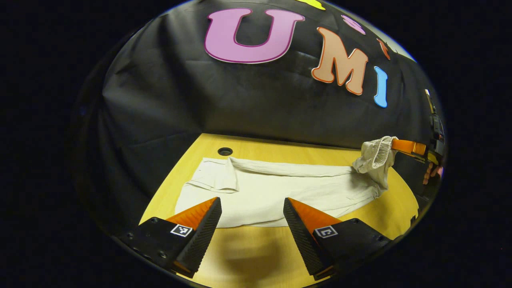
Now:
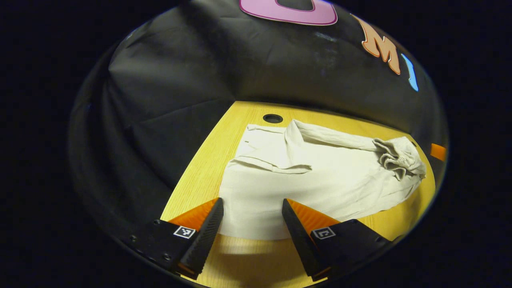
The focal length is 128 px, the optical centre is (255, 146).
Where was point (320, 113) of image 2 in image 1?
[269, 144]
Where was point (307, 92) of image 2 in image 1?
[257, 127]
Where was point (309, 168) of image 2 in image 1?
[235, 190]
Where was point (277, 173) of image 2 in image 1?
[214, 191]
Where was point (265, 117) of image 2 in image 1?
[219, 150]
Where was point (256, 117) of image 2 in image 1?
[213, 149]
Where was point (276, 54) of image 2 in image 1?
[229, 97]
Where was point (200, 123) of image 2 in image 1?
[174, 149]
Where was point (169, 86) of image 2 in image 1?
[151, 119]
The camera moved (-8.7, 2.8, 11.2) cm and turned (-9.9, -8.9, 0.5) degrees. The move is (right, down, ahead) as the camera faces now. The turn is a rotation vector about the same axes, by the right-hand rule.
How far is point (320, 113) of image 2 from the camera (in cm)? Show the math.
Match in image 1: (269, 144)
Lens distortion: too large to triangulate
Depth ≈ 38.6 cm
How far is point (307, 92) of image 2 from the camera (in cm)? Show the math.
Match in image 1: (257, 127)
Lens distortion: too large to triangulate
Depth ≈ 35.4 cm
